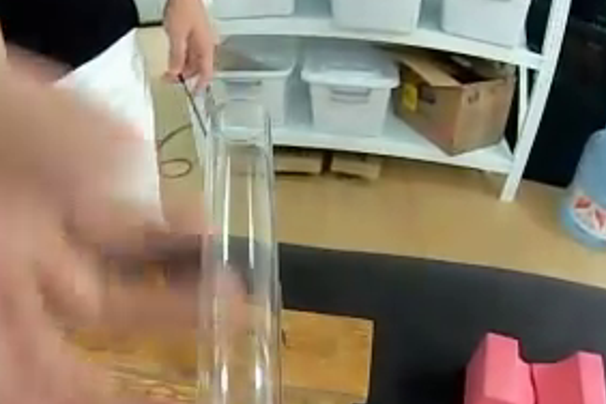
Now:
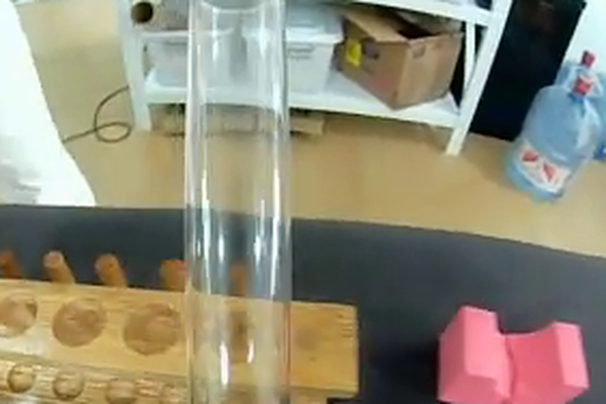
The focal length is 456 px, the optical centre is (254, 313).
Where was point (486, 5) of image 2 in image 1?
[537, 48]
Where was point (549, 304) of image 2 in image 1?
[579, 337]
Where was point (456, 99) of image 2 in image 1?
[510, 145]
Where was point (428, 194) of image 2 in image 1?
[481, 240]
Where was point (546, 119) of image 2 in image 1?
[598, 164]
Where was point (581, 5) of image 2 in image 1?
out of view
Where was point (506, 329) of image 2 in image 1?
[530, 358]
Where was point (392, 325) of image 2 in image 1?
[424, 353]
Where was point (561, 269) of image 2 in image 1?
[594, 304]
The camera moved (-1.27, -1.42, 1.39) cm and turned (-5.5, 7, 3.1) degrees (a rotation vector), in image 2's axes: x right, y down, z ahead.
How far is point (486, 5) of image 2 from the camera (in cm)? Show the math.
Match in image 1: (537, 48)
Lens distortion: too large to triangulate
Estimated depth ≈ 103.7 cm
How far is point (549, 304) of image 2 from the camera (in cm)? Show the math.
Match in image 1: (579, 337)
Lens distortion: too large to triangulate
Estimated depth ≈ 27.4 cm
